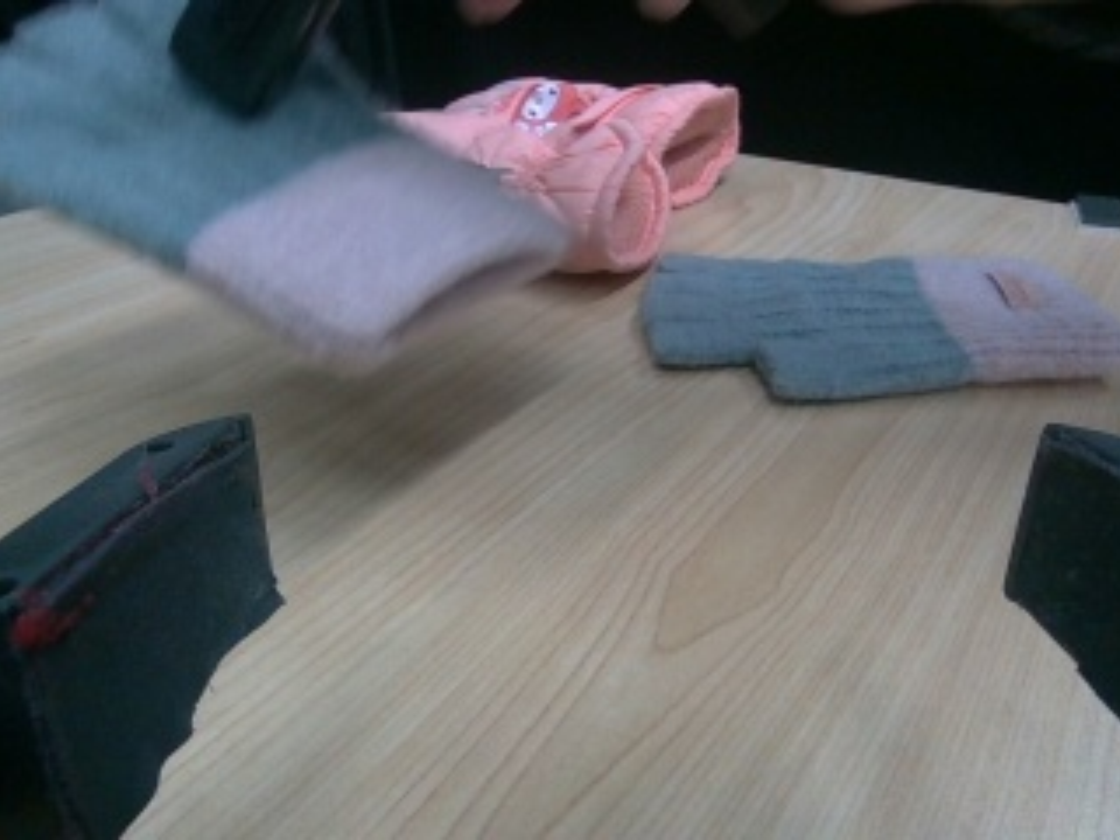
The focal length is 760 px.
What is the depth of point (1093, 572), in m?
0.078
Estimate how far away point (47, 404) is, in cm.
25.9
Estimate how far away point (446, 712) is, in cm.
15.3
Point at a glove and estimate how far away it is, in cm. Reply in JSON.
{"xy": [327, 222], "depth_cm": 18.4}
